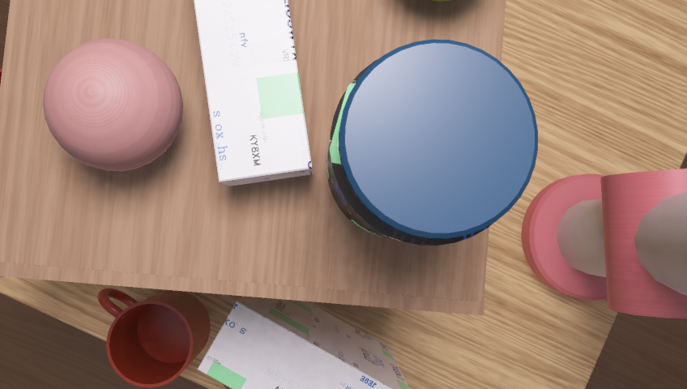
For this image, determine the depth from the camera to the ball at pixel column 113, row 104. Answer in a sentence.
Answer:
The ball at pixel column 113, row 104 is at a depth of 28.0 centimeters.
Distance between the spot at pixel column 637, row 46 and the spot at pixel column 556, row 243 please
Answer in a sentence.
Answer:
A straight line from the spot at pixel column 637, row 46 to the spot at pixel column 556, row 243 would be 26.3 centimeters long.
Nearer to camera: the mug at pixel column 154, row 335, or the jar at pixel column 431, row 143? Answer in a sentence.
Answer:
Depth-wise, of the mug at pixel column 154, row 335 and the jar at pixel column 431, row 143, the nearer is the jar.
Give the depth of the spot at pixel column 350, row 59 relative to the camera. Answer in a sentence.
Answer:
The spot at pixel column 350, row 59 is at a depth of 35.1 centimeters.
